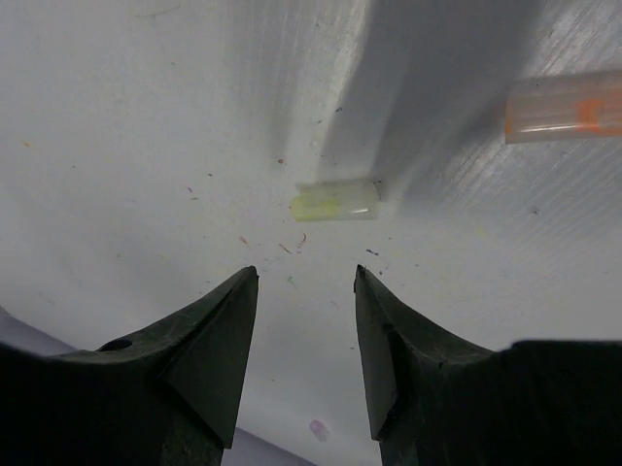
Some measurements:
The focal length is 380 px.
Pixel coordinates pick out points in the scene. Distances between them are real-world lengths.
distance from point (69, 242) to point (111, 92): 20.9 cm
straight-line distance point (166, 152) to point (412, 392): 17.1 cm
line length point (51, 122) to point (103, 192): 5.1 cm
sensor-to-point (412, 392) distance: 6.1 cm
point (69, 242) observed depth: 32.7 cm
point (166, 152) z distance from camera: 19.0 cm
